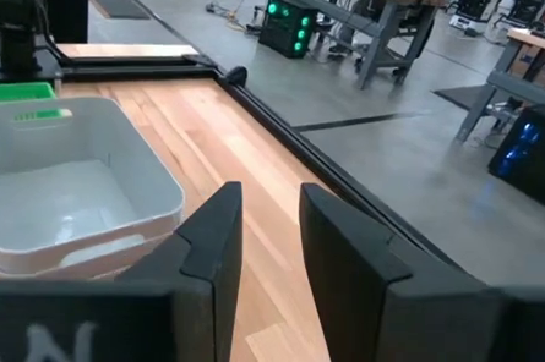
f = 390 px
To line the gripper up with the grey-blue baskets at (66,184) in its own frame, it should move 8.1 in to the left and 6.2 in down.
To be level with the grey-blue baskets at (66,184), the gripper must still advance 12.7 in.
